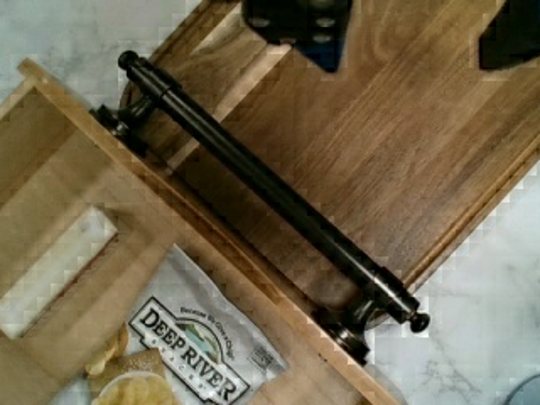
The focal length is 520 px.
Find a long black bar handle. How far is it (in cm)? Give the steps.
Pixel: (270, 191)
Opposite edges: (124, 54), (422, 323)
Size in pixels = √((422 − 124)² + (323 − 54)²) = 401 px
Actual size ≈ 29.4 cm
Depth = focal length × actual size ÷ size in pixels = 520 × 29.4 ÷ 401 = 38.1 cm
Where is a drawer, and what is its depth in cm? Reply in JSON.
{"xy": [43, 253], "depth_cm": 44.0}
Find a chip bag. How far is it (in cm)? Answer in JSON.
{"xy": [188, 346], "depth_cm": 39.3}
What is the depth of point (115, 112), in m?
0.380
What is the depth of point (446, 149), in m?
0.447
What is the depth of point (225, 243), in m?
0.368
